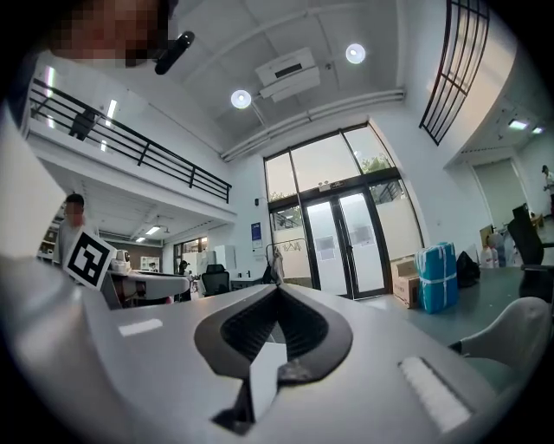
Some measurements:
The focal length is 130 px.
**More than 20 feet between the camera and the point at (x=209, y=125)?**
No.

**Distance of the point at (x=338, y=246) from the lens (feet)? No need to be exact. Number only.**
9

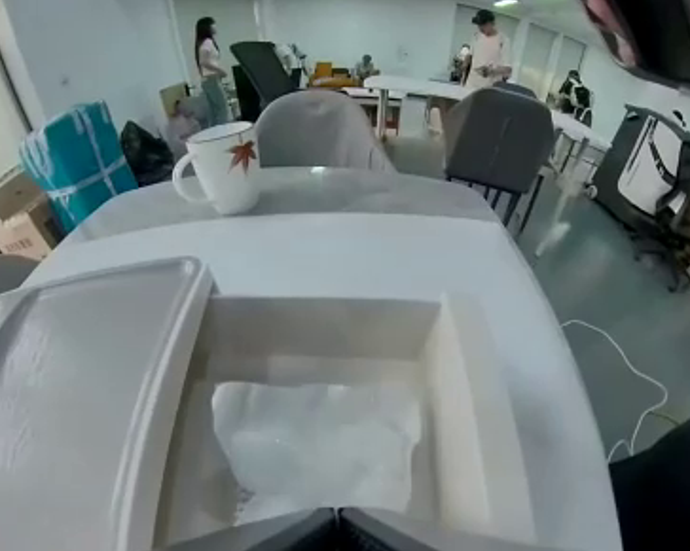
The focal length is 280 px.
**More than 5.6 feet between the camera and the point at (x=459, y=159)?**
No.

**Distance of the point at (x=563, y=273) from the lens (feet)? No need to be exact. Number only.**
5

